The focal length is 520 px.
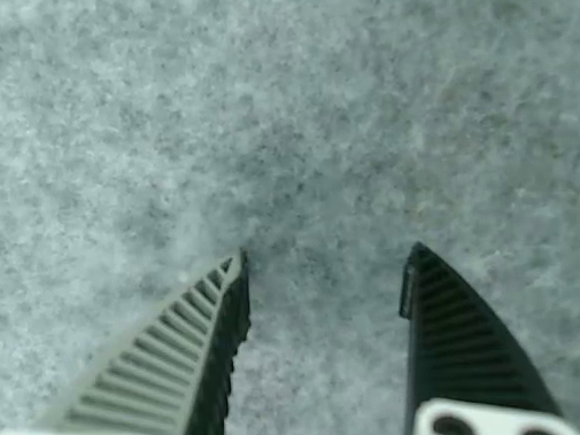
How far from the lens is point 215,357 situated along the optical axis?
92mm

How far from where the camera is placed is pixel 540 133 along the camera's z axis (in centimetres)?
11.0

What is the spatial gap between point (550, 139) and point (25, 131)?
11.1 centimetres

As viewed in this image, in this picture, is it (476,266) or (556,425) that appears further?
(476,266)

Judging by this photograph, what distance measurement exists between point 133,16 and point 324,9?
0.038 meters

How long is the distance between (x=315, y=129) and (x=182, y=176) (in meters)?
0.030

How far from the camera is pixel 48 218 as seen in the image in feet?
0.378

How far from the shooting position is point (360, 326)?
0.123 meters

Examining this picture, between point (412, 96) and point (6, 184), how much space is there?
88 millimetres

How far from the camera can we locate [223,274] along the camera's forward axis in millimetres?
108

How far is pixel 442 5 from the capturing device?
0.103 metres

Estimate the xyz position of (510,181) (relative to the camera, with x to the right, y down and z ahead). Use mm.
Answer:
(49, -8, 113)

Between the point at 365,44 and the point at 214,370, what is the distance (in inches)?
2.74

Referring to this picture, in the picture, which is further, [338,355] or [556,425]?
[338,355]

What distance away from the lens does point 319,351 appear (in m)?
0.125

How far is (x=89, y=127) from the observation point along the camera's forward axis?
0.359ft

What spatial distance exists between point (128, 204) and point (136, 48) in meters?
0.033

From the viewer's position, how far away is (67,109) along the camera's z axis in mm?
108

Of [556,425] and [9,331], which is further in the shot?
[9,331]

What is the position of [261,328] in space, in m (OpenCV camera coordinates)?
(-0.007, 0.026, 0.123)

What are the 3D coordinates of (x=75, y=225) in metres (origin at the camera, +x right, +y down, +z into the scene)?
(-0.047, 0.002, 0.116)
